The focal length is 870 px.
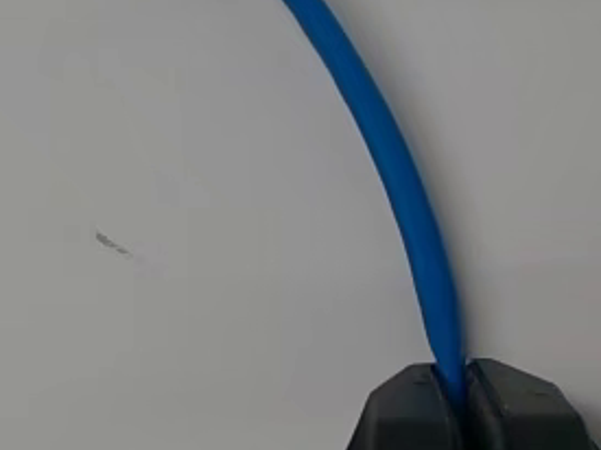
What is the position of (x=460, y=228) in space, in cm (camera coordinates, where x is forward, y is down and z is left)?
(11.0, 0.0, -2.1)

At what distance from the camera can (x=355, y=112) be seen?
11.6cm

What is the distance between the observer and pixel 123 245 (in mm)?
124

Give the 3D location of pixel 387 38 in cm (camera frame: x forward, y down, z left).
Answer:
(12.7, -2.7, -1.3)

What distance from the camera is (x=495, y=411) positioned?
7.7 cm

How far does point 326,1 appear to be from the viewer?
0.439 feet

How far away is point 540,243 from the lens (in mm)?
107

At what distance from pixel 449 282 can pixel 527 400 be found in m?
0.026

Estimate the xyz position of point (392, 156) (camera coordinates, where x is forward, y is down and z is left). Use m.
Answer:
(0.110, -0.009, -0.012)

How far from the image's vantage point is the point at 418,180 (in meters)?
0.110

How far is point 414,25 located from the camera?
128mm

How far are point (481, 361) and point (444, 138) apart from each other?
0.034m

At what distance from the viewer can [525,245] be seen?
107 mm

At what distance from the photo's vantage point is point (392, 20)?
0.129m
